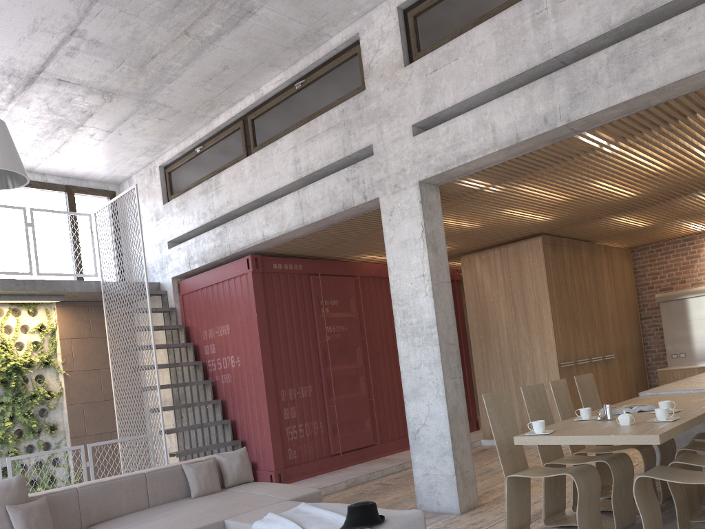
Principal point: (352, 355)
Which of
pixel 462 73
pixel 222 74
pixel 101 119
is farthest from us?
pixel 101 119

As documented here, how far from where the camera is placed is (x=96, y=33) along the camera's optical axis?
5987 mm

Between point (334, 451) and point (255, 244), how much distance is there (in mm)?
3131

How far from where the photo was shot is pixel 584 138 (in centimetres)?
532

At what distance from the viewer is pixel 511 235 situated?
30.1ft

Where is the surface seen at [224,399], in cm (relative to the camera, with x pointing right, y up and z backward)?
(-185, -63, -870)

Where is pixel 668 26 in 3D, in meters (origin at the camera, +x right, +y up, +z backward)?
(2.24, 2.33, -4.28)

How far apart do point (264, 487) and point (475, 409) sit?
254 inches

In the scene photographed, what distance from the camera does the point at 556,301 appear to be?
30.7 ft

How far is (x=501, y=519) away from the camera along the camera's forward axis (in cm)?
548

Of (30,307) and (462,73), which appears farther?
(30,307)

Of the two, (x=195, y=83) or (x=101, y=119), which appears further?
(x=101, y=119)

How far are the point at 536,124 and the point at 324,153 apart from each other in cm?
257

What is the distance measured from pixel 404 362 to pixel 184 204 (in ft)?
15.2

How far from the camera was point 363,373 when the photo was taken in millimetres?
9322

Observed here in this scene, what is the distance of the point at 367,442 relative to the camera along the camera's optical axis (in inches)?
363

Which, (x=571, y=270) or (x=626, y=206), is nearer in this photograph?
(x=626, y=206)

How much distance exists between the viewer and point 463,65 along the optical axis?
5460 mm

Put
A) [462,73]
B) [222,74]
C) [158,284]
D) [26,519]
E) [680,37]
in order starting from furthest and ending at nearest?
1. [158,284]
2. [222,74]
3. [462,73]
4. [26,519]
5. [680,37]

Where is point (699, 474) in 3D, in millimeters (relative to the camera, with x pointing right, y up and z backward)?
(2303, -787, -4002)

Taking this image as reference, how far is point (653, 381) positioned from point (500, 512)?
777 centimetres

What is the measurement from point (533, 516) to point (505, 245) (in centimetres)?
535

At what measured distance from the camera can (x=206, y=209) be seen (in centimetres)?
848
